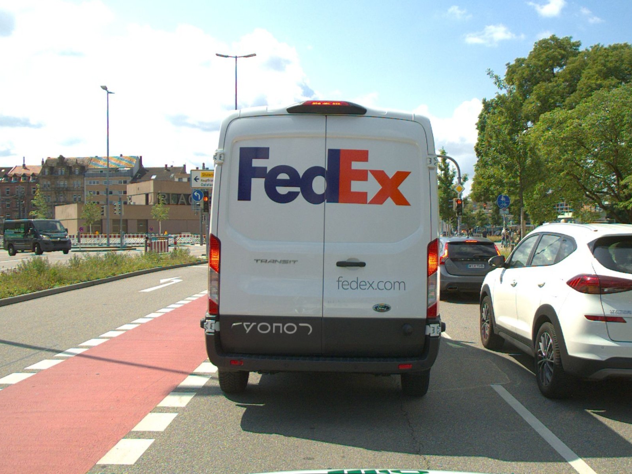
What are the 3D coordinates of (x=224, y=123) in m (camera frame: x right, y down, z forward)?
(-0.76, -0.89, 5.29)

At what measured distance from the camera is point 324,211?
17.1 ft

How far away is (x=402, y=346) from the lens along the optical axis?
5067mm

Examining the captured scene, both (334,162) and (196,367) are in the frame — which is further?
(196,367)

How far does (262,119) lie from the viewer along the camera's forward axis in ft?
17.2

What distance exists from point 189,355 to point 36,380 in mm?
1909

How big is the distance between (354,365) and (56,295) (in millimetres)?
11372

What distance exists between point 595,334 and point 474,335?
4326 millimetres

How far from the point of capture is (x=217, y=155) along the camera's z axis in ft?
17.1

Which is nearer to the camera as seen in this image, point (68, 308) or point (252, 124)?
point (252, 124)

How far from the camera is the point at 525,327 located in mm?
6962

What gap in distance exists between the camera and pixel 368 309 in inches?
201

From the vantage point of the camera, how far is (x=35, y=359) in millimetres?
7735

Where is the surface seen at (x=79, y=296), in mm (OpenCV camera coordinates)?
(-5327, 1272, 14682)

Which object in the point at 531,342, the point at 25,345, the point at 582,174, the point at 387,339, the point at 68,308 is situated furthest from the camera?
the point at 582,174

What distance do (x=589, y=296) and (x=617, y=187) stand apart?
97.6 ft

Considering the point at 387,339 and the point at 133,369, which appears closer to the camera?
the point at 387,339

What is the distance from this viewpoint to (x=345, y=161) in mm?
5182

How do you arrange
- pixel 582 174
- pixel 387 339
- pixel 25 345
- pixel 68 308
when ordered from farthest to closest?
pixel 582 174, pixel 68 308, pixel 25 345, pixel 387 339

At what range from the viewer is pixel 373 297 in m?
5.10

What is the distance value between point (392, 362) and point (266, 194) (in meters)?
1.64

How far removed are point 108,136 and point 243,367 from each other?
5142 centimetres

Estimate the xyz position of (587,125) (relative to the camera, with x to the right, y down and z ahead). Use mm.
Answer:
(12782, -5039, 29506)
